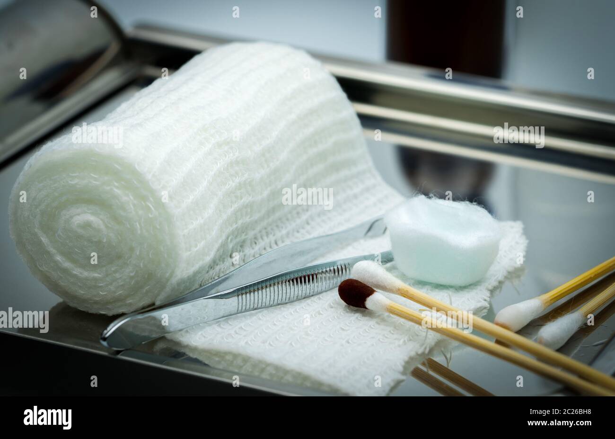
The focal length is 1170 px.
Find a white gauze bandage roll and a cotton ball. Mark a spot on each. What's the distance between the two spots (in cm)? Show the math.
White gauze bandage roll: at (190, 178), depth: about 30.5 cm
Cotton ball: at (443, 241), depth: about 31.0 cm
Difference in the image plane: about 6.8 cm
Depth difference = 31.0 - 30.5 = 0.5 cm
Total distance = sqrt(difference in the image plane^2 + depth difference^2) = sqrt(6.8^2 + 0.5^2) = 6.8 cm
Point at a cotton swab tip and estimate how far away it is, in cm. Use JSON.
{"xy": [519, 314], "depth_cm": 29.7}
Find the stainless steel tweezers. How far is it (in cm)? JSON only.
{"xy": [250, 288], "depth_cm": 30.3}
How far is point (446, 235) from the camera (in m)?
0.31
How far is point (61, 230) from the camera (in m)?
0.30
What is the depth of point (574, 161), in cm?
40.4
